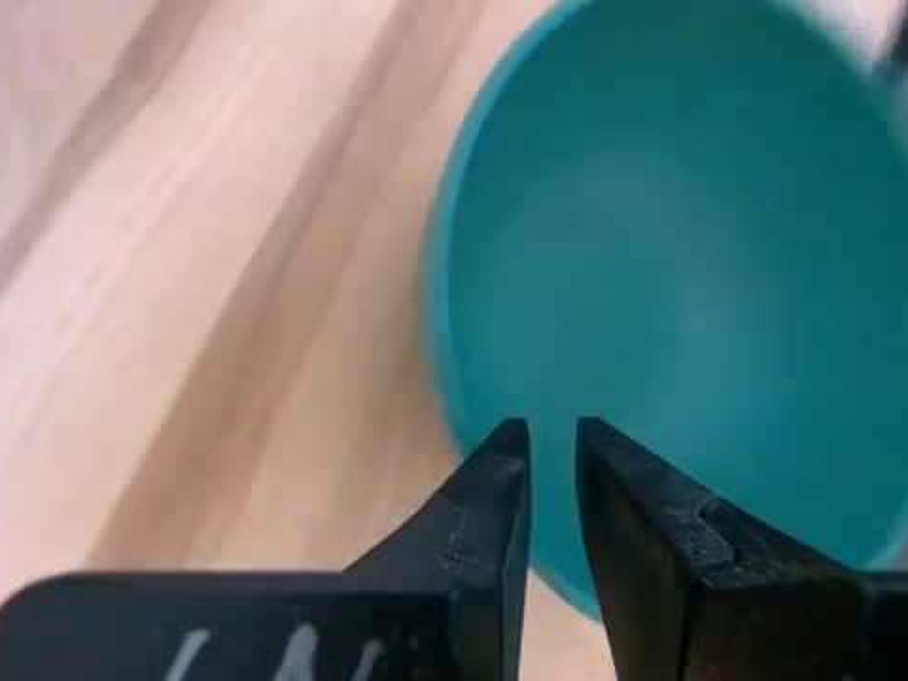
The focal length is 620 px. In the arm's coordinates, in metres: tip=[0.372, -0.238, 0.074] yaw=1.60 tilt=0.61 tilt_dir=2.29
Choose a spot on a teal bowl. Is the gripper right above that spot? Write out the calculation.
Teal bowl: at (693, 273)
Where the gripper would land: (413, 420)
Error right in the picture ≈ 0.079 m
Error up in the picture ≈ 0.044 m
Picture right, in the arm's axes = (cos(yaw), sin(yaw)) = (cos(1.60), sin(1.60)) = (-0.029, 1.000)
Picture up, in the arm's axes = (-sin(yaw), cos(yaw)) = (-1.000, -0.029)
Move = error right × picture right + error up × picture up = 0.079 × (-0.029, 1.000) + 0.044 × (-1.000, -0.029) = (-0.046, 0.078) m
Target = tip + move = (0.372, -0.238) + (-0.046, 0.078) = (0.326, -0.160) m
Length of the move = √((-0.046)² + 0.078²) = 0.091 m
Lined up (within 0.02 m)? 0.091 ≥ 0.02, so no
